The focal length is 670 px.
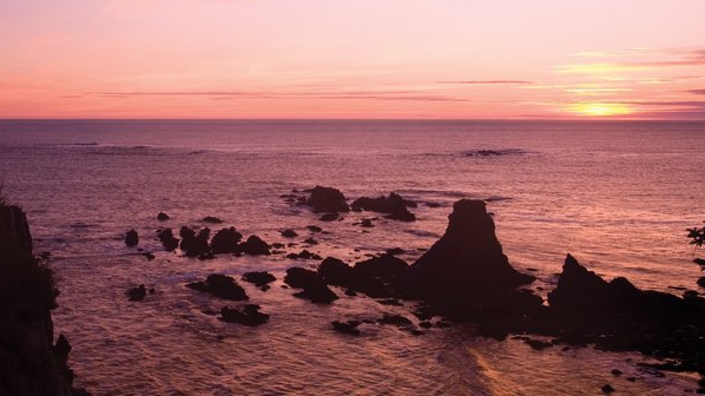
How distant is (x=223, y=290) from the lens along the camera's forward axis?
123 feet

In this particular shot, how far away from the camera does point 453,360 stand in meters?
28.1

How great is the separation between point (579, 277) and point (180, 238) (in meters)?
32.1

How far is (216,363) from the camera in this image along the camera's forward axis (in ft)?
87.8

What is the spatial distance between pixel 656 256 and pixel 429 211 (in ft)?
97.5

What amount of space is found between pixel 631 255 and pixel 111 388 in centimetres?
4055

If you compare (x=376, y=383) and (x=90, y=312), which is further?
(x=90, y=312)

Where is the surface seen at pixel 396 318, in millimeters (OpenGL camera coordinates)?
(2212, -6043, -33745)

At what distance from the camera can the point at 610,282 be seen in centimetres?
3722

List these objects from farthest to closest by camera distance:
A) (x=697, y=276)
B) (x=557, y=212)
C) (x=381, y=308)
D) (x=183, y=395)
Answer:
(x=557, y=212) > (x=697, y=276) > (x=381, y=308) > (x=183, y=395)

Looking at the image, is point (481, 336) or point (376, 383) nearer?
point (376, 383)

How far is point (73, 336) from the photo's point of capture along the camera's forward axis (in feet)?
96.0

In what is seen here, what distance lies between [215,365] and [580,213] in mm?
57382

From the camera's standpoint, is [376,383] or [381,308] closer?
[376,383]

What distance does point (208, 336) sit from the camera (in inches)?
1188

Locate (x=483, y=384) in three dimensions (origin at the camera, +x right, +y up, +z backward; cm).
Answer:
(492, -700, -2530)

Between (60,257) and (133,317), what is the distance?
16.6 m

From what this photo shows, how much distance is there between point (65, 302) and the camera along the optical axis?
3493 cm

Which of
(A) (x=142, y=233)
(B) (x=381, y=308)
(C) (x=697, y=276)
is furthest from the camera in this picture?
(A) (x=142, y=233)

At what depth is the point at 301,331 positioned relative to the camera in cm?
3146

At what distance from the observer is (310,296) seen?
123 feet

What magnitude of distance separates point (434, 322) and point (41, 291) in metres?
22.9

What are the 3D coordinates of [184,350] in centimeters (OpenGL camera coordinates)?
(-701, -637, -2815)
